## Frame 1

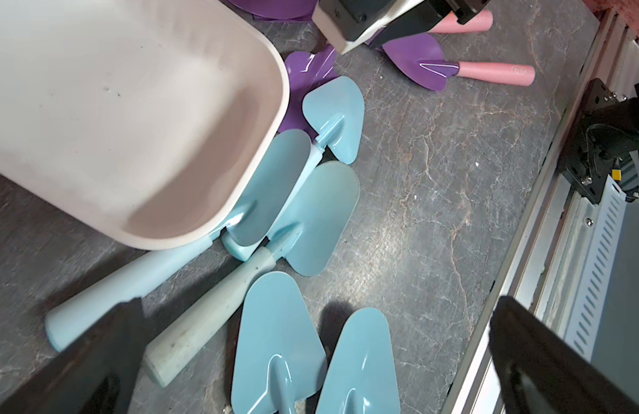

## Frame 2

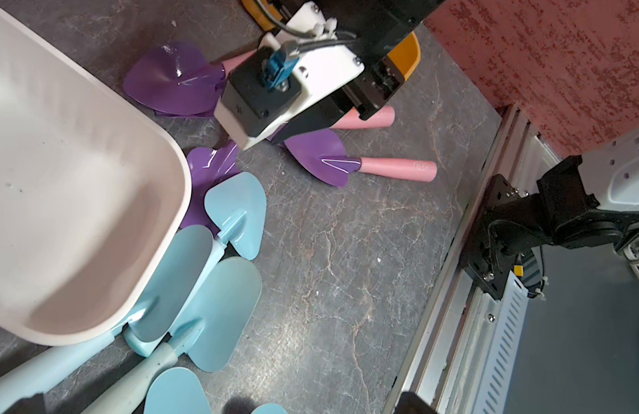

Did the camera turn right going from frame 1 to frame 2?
yes

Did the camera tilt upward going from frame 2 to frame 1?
no

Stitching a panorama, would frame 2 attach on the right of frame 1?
yes

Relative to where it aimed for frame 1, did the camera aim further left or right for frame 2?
right

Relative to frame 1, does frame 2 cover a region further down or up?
up

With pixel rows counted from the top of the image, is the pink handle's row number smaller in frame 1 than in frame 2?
yes

